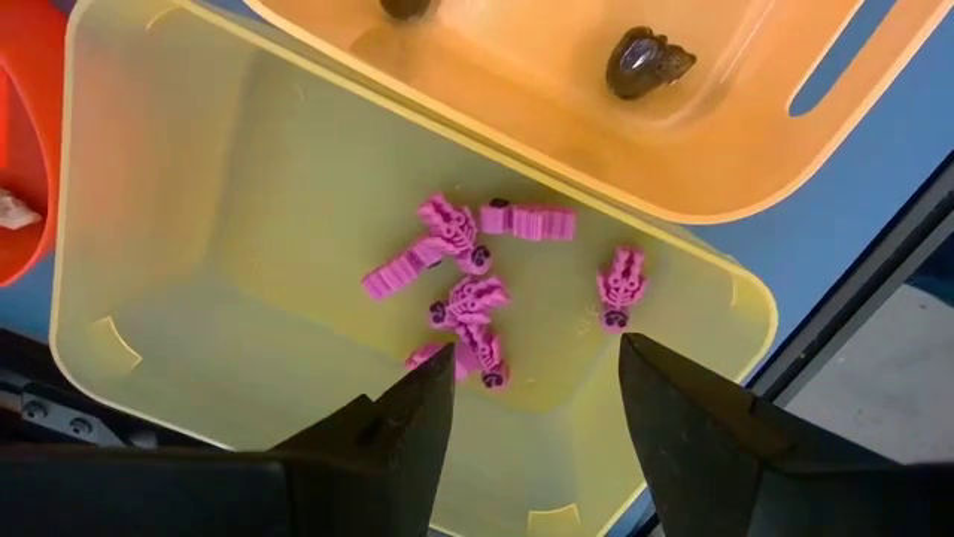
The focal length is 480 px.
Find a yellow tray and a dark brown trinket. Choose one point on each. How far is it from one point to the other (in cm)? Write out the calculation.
Yellow tray: at (181, 269), depth ~ 19.0 cm
Dark brown trinket: at (649, 63), depth ~ 14.4 cm
Gap in the image plane ~ 18.0 cm
Depth gap = 19.0 - 14.4 = 4.6 cm
Straight-line distance = sqrt(gap in the image plane**2 + depth gap**2) = sqrt(18.0**2 + 4.6**2) = 18.6 cm
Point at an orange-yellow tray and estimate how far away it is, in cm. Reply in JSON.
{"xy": [567, 103], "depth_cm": 16.0}
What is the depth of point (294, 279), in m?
0.204
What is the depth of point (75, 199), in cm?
12.6
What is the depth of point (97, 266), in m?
0.145
